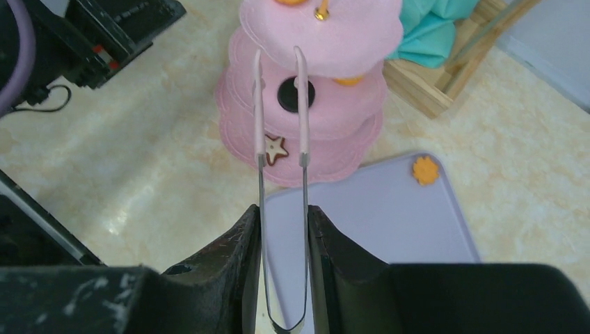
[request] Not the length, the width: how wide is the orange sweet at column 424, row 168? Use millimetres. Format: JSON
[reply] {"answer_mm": 40}
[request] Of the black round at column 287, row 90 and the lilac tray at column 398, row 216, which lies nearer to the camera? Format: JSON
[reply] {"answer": "black round"}
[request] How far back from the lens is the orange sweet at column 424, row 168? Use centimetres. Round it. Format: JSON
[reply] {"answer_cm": 47}
